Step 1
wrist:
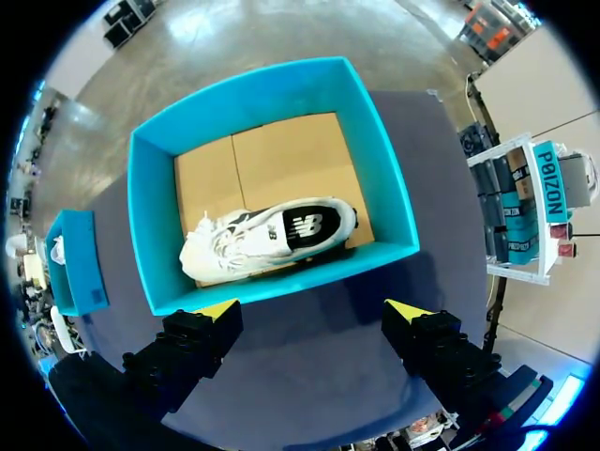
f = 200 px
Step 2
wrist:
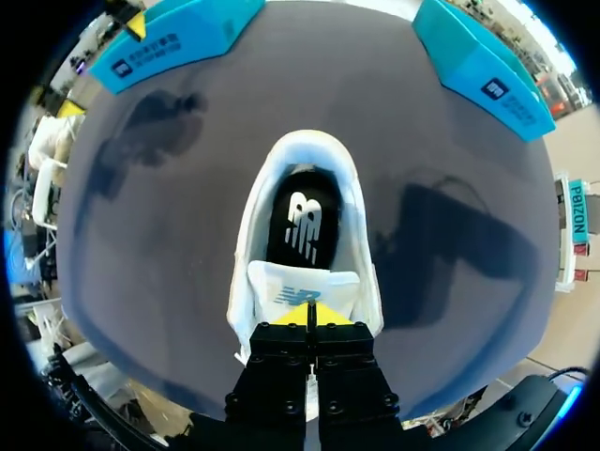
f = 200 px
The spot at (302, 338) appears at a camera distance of 8 cm.
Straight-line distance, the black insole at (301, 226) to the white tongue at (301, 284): 6 cm.
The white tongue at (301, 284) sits 12 cm from the camera.
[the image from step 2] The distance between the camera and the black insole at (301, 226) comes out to 17 cm.
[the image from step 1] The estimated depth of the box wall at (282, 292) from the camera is 20 cm.
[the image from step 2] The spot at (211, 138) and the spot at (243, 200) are 10 cm apart.
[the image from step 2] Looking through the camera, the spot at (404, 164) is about 23 cm away.
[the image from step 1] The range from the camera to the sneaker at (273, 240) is 23 cm.
